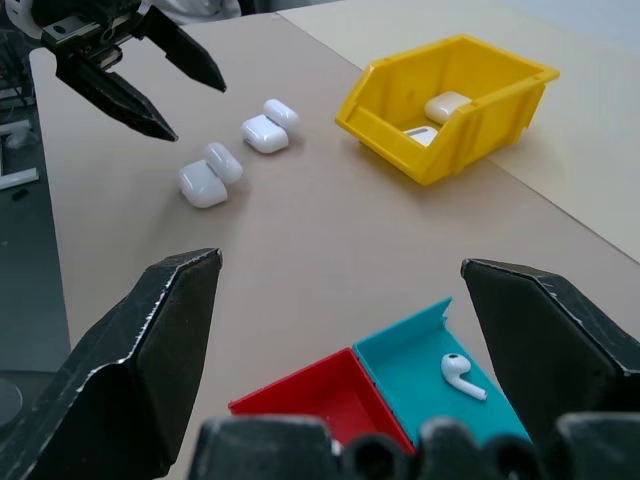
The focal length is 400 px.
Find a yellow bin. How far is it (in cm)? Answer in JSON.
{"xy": [398, 109], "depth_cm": 40.7}
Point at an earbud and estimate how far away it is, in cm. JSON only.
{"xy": [454, 365], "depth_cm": 22.2}
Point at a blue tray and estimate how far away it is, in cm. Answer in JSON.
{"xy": [401, 357], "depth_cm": 23.3}
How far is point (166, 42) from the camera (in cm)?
30.6
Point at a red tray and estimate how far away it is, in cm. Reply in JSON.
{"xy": [334, 390], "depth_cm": 21.7}
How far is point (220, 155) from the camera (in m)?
0.33
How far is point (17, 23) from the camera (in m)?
0.25
